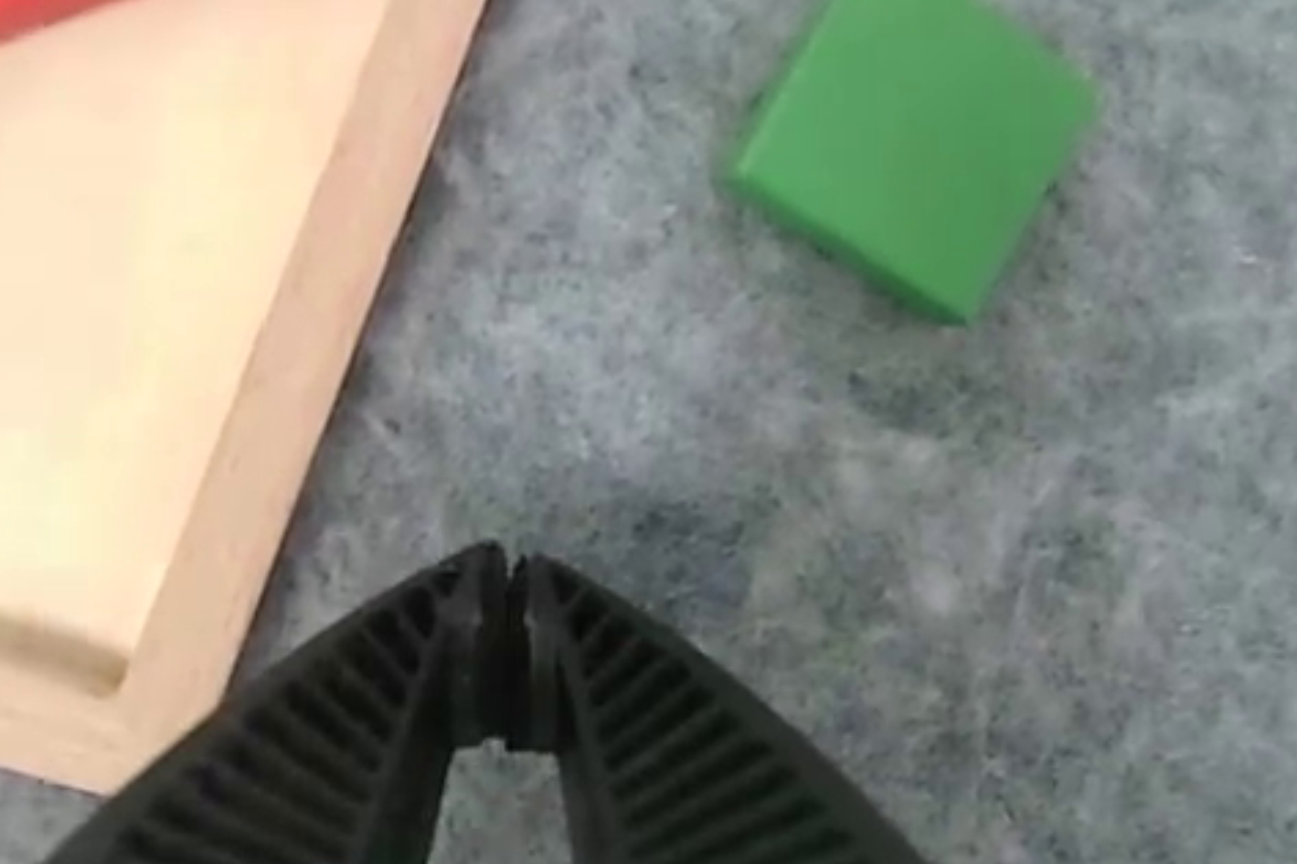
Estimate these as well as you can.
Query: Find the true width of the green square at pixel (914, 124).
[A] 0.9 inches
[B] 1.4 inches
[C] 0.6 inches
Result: B
